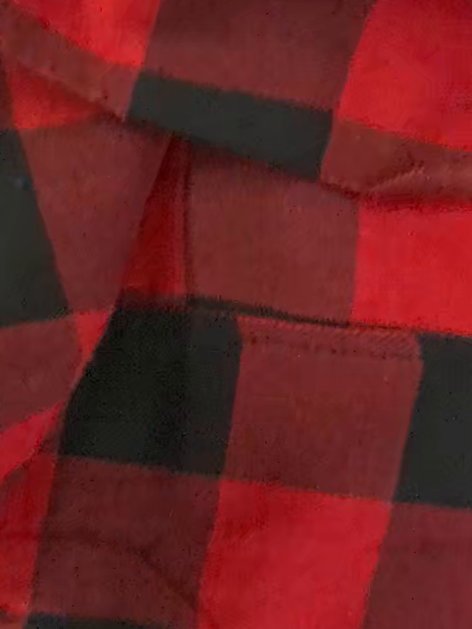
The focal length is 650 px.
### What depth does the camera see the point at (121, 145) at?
Somewhere near 15.9 cm.

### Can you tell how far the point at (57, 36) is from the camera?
15.4 cm from the camera.

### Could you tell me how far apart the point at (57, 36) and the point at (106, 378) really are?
Estimated: 7.6 cm.

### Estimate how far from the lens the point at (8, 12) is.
15.2 cm.

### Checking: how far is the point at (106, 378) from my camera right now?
Roughly 16.1 cm.

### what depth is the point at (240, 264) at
Somewhere near 16.3 cm.

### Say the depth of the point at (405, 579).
It's about 15.3 cm away.

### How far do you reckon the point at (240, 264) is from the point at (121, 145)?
3.7 cm

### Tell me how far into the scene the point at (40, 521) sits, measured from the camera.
Around 15.6 cm.

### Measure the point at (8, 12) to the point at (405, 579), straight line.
approx 15.5 cm

